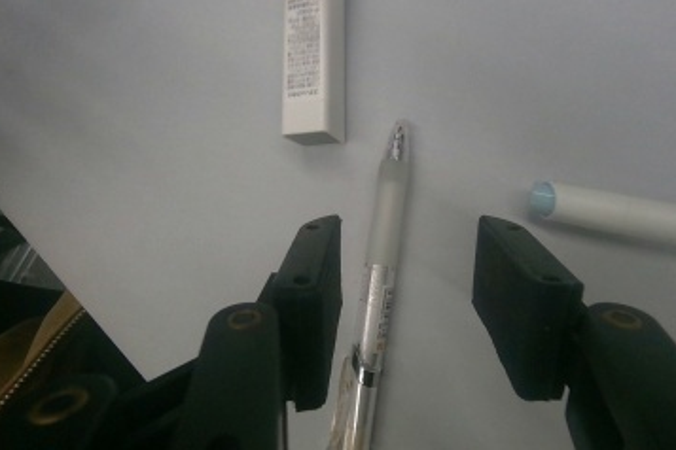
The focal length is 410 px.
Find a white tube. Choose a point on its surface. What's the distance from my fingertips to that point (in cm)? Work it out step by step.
Where the fingertips would meet: at (397, 246), depth ≈ 11.2 cm
White tube: at (648, 216), depth ≈ 12.6 cm
Ahead = object depth - fingertip depth = 12.6 - 11.2 = 1.4 cm
Right of the fingertips ≈ 7.8 cm
Down from the fingertips ≈ -0.8 cm
Total distance = sqrt(ahead^2 + right^2 + down^2) = sqrt(1.4^2 + 7.8^2 + (-0.8)^2) = 8.0 cm
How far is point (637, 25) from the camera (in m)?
0.139
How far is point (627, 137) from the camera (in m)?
0.137
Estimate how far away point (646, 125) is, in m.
0.135
